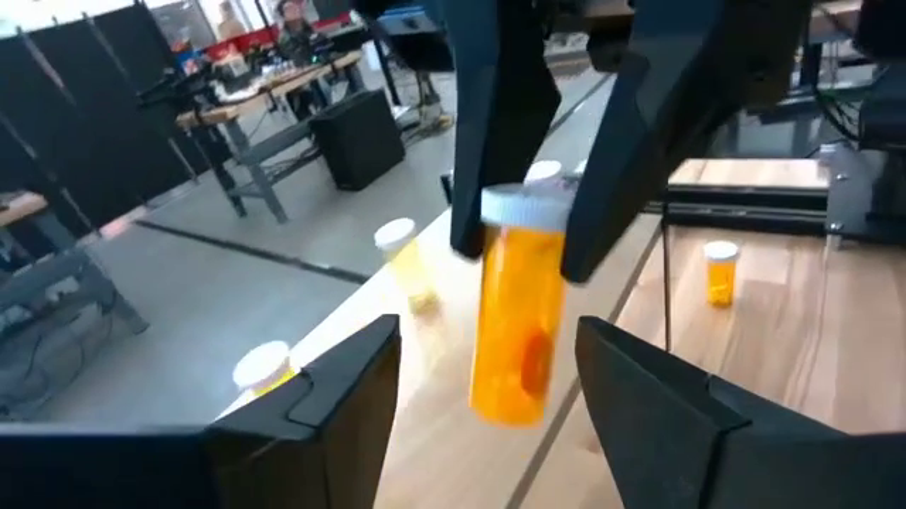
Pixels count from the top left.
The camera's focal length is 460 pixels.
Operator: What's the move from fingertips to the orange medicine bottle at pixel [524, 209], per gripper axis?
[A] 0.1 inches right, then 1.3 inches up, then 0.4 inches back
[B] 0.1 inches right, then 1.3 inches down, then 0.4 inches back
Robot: A
